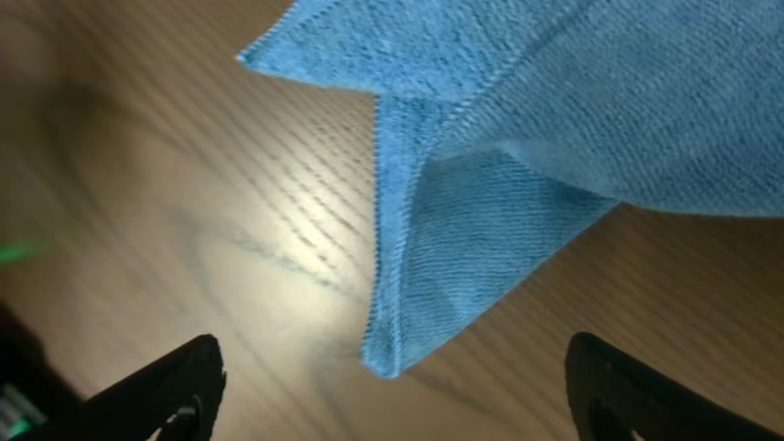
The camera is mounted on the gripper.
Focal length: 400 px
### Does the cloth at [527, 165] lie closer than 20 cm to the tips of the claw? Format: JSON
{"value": true}

